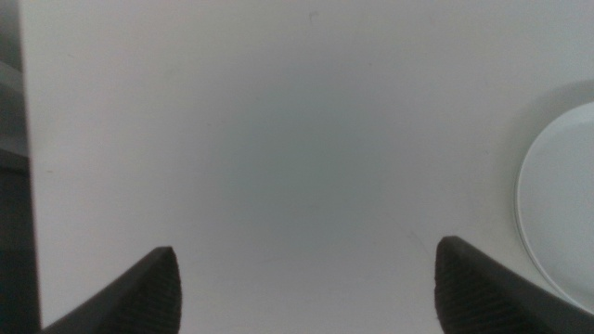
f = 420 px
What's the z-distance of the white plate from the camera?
about 36.9 centimetres
